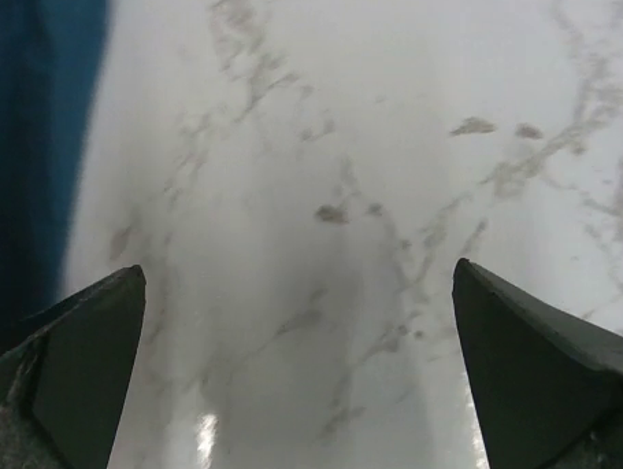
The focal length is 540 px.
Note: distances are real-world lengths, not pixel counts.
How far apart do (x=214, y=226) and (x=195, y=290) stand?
2.2cm

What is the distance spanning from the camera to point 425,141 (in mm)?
194

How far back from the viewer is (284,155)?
190 mm

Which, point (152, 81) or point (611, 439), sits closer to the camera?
point (611, 439)

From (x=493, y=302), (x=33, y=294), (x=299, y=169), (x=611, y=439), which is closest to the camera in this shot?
(x=611, y=439)

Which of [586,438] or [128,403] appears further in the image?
[128,403]

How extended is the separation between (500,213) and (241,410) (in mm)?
110

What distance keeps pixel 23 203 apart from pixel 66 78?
0.149 ft

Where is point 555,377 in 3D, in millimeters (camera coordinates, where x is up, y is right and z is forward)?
(-24, 41, 92)

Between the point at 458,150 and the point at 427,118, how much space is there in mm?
16

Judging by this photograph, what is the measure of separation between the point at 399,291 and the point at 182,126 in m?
0.095

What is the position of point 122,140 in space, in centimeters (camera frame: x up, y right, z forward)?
(3.3, -6.7, 18.9)

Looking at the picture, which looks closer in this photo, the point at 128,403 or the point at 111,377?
the point at 111,377

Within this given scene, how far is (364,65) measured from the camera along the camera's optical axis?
19.8 centimetres

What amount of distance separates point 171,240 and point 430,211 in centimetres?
9.0

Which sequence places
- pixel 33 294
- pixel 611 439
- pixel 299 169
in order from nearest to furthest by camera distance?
1. pixel 611 439
2. pixel 33 294
3. pixel 299 169

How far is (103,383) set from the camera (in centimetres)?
12.0

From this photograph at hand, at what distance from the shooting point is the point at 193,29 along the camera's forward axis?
0.198m

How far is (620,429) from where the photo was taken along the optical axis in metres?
0.074

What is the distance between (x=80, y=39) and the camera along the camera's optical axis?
0.184 meters

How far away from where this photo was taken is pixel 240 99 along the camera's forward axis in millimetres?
194

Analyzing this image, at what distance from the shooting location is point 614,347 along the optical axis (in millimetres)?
91

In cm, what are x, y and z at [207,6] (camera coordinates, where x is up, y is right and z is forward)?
(8.7, -4.0, 20.0)
